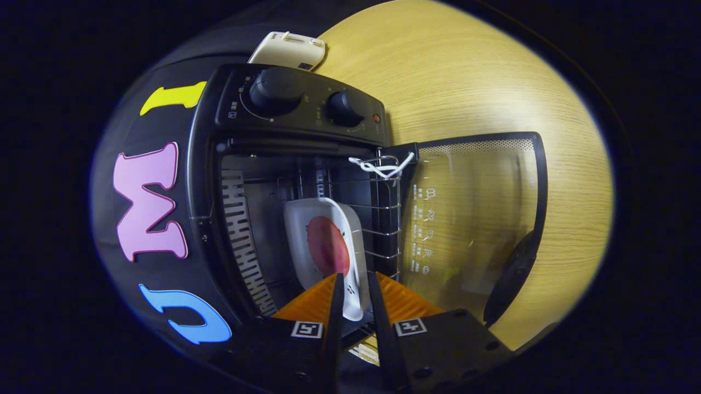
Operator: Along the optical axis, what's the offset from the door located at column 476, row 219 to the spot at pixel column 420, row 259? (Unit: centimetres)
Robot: 5.0 cm
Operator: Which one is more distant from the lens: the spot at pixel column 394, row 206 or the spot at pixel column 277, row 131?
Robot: the spot at pixel column 394, row 206
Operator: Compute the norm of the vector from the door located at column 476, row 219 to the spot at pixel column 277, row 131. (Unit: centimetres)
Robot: 18.7 cm
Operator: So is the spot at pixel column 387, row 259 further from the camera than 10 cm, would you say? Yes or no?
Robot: yes
